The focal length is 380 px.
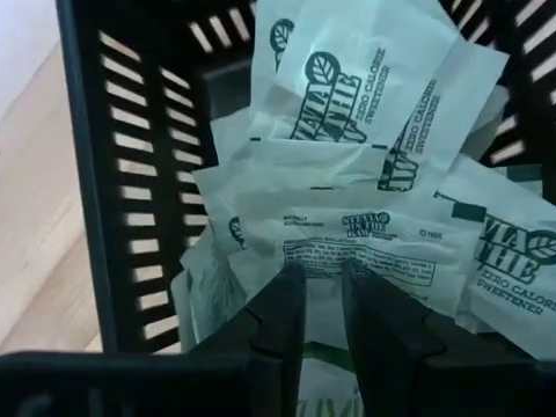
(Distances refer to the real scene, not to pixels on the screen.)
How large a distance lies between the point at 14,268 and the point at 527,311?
17.7cm

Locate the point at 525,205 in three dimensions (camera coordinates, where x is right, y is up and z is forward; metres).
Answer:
(0.052, 0.001, 0.078)

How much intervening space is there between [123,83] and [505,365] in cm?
10.4

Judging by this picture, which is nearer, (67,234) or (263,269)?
(263,269)

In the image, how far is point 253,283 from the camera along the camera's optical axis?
0.342ft

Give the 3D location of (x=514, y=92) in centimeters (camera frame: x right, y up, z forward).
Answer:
(6.0, 2.9, 9.4)

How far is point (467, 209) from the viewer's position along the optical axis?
83 millimetres

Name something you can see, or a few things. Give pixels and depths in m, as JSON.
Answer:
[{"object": "tray", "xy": [124, 174], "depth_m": 0.096}]

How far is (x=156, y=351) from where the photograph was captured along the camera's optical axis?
91 mm

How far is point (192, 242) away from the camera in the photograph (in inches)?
4.46

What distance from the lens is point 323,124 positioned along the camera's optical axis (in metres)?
0.093

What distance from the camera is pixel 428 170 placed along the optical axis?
8.7 cm

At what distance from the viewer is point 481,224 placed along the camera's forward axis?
3.22 inches

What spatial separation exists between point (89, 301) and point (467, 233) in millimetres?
134

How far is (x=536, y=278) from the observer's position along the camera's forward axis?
0.249 ft

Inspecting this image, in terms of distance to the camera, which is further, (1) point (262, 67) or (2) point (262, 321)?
(1) point (262, 67)
